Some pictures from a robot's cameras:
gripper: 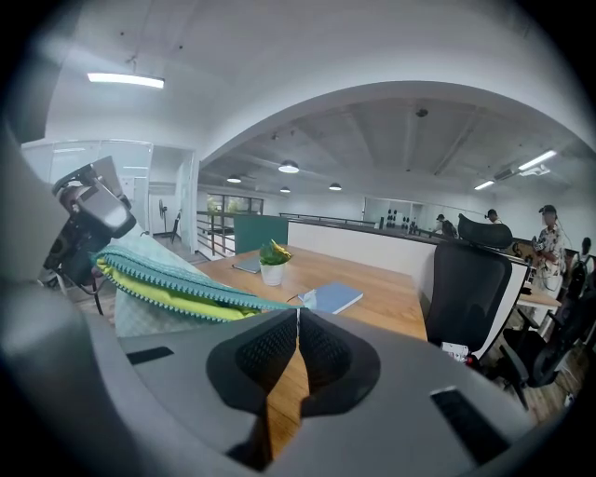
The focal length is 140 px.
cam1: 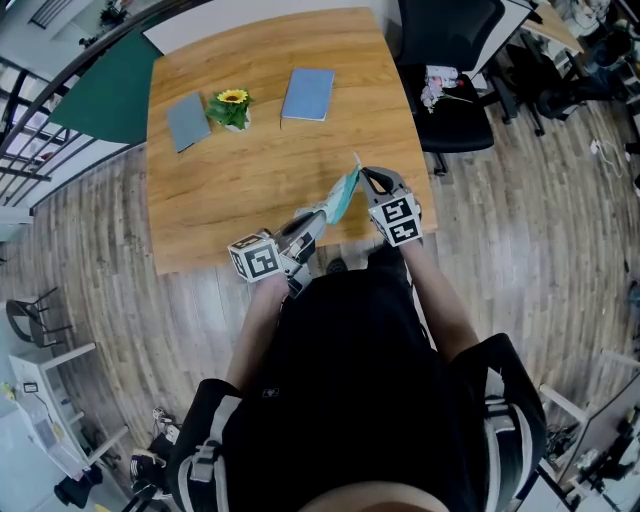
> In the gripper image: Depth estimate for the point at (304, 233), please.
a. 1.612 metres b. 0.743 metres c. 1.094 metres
c
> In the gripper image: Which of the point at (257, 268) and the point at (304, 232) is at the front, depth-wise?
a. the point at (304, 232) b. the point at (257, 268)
b
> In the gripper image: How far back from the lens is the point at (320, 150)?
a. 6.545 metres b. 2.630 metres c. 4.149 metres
c
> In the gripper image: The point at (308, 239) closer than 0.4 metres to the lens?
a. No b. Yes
a
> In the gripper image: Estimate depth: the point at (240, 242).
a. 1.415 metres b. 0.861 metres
a
